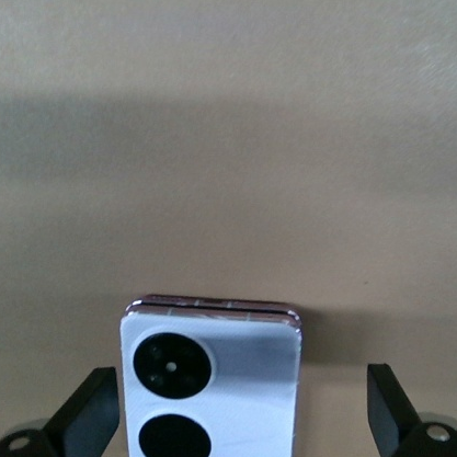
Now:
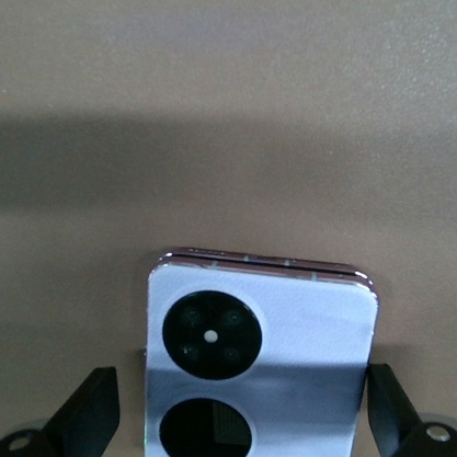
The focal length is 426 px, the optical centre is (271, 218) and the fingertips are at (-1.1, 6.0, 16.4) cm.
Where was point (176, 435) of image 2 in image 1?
[153, 442]
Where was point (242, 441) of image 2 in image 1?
[204, 445]
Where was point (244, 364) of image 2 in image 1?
[199, 386]
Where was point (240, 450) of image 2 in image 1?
[203, 452]
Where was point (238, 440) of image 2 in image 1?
[200, 444]
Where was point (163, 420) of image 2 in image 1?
[141, 431]
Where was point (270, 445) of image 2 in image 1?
[226, 447]
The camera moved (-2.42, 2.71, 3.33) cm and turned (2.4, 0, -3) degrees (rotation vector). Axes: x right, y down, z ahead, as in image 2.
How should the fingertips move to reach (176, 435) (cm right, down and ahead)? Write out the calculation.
Same point in image 1: (153, 442)
Lens distortion: small
Corrected for the turn = (153, 442) rotated by (-2.4, 0, 3) degrees = (138, 459)
Disparity in x = 138 - 176 = -38 px
Pixels from centre = 138 - 271 = -133 px
Depth = (focal length * move right - pixels from centre * move ahead) / disparity = (426 * (-2.42) - (-133) * 3.33) / (-38) = (-1030.92 - (-442.89)) / (-38) = -588.03 / (-38) = 15.5 cm
Right of the camera = (x - centre x) * depth / focal length = (176 - 271) * 15.5 / 426 = -3.5 cm
Down from the camera = (y - centre y) * depth / focal length = (435 - 218) * 15.5 / 426 = 7.9 cm
Offset = (right, down, depth) - fingertips = (-3.5, 7.9, 15.5) - (-1.1, 6.0, 16.4) = (-2.4, 1.9, -0.9) cm
Between the fingers? no
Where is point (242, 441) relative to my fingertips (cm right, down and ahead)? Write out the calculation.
Same point in image 1: (204, 445)
Lens distortion: small
Corrected for the turn = (204, 445) rotated by (-2.4, 0, 3) degrees = (190, 464)
Disparity in x = 190 - 242 = -52 px
Pixels from centre = 190 - 271 = -81 px
Depth = (focal length * move right - pixels from centre * move ahead) / disparity = (426 * (-2.42) - (-81) * 3.33) / (-52) = (-1030.92 - (-269.73)) / (-52) = -761.19 / (-52) = 14.6 cm
Right of the camera = (x - centre x) * depth / focal length = (242 - 271) * 14.6 / 426 = -1.0 cm
Down from the camera = (y - centre y) * depth / focal length = (441 - 218) * 14.6 / 426 = 7.6 cm
Offset = (right, down, depth) - fingertips = (-1.0, 7.6, 14.6) - (-1.1, 6.0, 16.4) = (0.1, 1.6, -1.8) cm
Between the fingers? maybe
